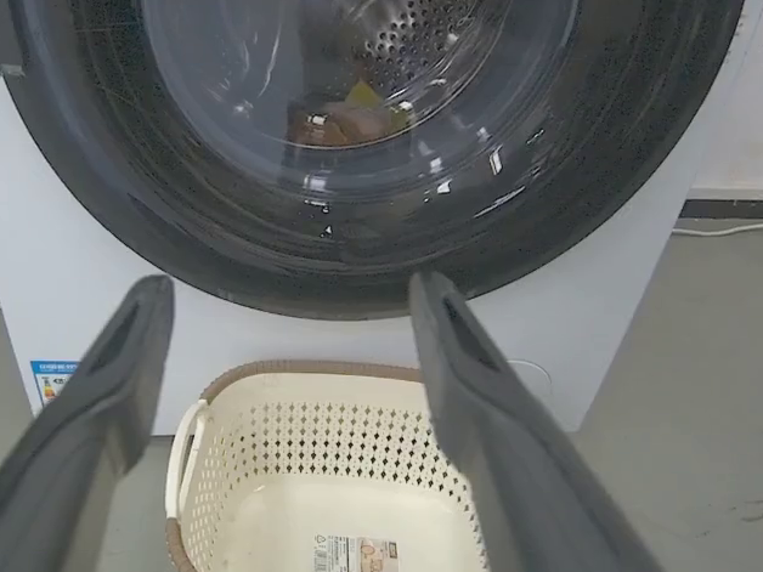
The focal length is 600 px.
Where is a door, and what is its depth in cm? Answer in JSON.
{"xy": [656, 75], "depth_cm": 40.9}
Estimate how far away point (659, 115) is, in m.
0.42
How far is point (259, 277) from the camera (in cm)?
49.5
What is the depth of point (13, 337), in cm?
56.4
